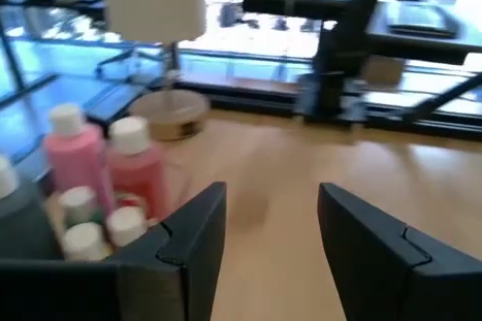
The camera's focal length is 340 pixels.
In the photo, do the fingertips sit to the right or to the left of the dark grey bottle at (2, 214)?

right

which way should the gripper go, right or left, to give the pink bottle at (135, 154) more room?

right

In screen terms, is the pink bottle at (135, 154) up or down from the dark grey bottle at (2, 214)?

up

